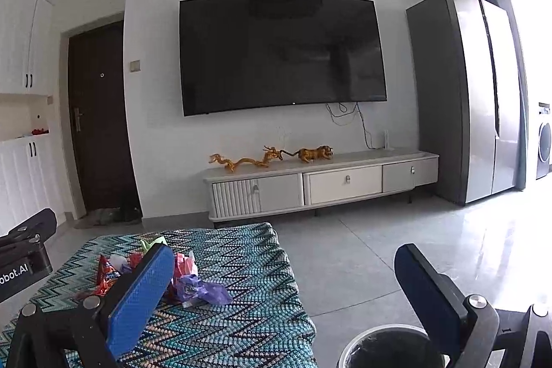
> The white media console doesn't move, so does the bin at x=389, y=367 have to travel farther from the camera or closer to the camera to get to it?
Farther.
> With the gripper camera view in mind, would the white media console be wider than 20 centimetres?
Yes.
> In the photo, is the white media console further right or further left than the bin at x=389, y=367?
Left.
